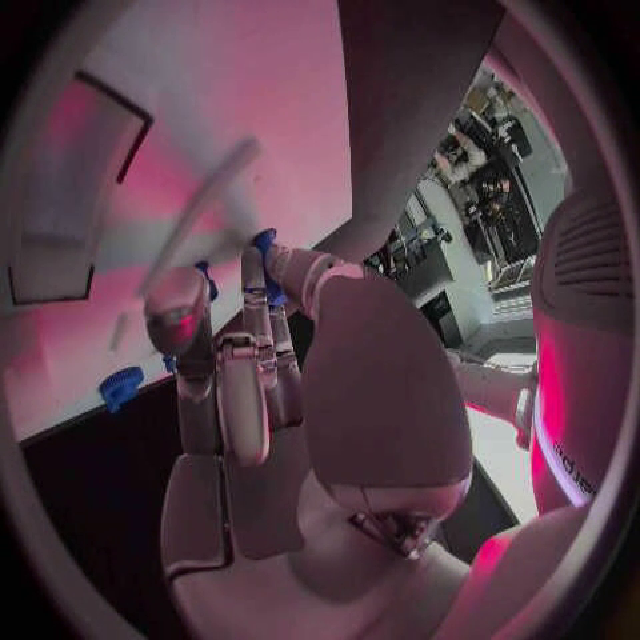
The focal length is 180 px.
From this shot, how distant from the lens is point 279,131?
0.066m

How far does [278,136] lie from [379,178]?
139 mm

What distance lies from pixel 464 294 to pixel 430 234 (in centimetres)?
173.4

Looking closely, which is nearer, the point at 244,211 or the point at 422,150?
the point at 244,211

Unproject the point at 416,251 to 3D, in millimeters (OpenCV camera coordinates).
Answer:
(794, -426, 1250)

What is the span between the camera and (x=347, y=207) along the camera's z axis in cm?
18.2

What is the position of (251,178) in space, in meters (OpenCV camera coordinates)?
(-0.034, -0.059, 0.079)

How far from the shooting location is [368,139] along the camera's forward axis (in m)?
0.103

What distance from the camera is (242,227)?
0.340ft

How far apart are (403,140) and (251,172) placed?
14.0cm

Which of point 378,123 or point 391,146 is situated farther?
point 391,146

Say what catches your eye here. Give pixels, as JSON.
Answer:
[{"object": "gear", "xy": [122, 387]}]

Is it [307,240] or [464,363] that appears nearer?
[307,240]

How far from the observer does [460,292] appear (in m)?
2.245

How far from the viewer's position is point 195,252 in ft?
0.297

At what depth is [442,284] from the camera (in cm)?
118.6

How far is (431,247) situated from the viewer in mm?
1194

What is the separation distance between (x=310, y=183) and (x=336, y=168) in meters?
0.023
